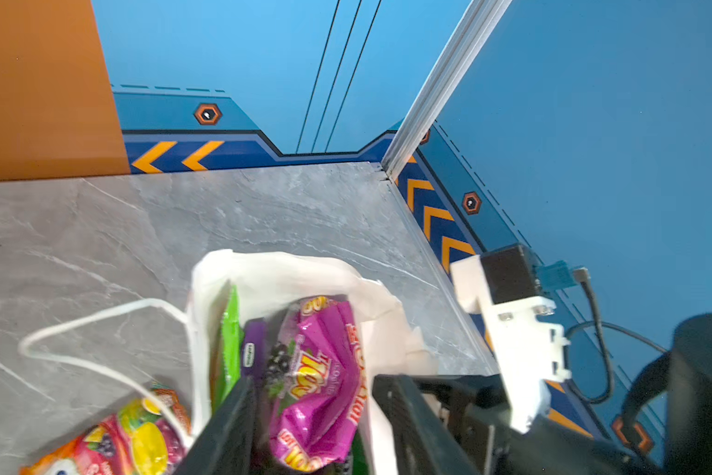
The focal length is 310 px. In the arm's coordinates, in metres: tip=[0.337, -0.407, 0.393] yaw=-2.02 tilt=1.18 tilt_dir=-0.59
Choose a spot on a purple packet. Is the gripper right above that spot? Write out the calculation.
Purple packet: at (313, 415)
Where the gripper would land: (215, 470)
Error right in the image: about 0.056 m
Error up in the image: about 0.026 m
Image right, in the arm's axes = (cos(yaw), sin(yaw)) = (cos(-2.02), sin(-2.02)) = (-0.434, -0.901)
Image up, in the arm's axes = (-sin(yaw), cos(yaw)) = (0.901, -0.434)
Move = error right * image right + error up * image up = 0.056 * (-0.434, -0.901) + 0.026 * (0.901, -0.434) = (-0.001, -0.062) m
Goal = tip + move = (0.337, -0.407) + (-0.001, -0.062) = (0.336, -0.469) m
Length of the move = sqrt((-0.001)^2 + (-0.062)^2) = 0.062 m
Lined up (within 0.02 m)? 0.062 >= 0.02, so no
